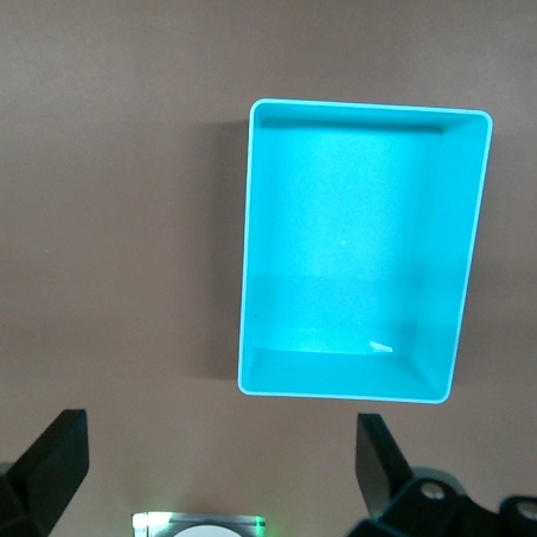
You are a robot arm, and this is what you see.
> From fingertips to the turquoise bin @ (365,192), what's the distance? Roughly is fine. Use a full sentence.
The gap between the jaw tips and the turquoise bin @ (365,192) is about 44 cm.
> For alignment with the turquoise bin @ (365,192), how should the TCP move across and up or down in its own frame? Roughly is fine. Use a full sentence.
The sideways and vertical offset from the gripper's axis to the turquoise bin @ (365,192) is 15 cm to the right and 9 cm up.
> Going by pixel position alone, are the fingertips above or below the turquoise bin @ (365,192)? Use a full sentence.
The fingertips appear below the turquoise bin @ (365,192) in the photo.
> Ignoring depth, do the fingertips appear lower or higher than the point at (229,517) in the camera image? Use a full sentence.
The fingertips are higher in the camera image.
